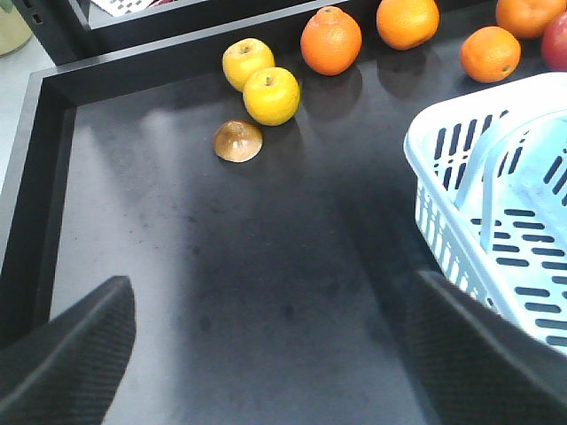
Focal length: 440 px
Compared with the fingertips, the basket at <487, 150> sits off to the side by fifteen centimetres right.
Along the tool axis, the basket at <487, 150> sits beyond the tool tip by eighteen centimetres.
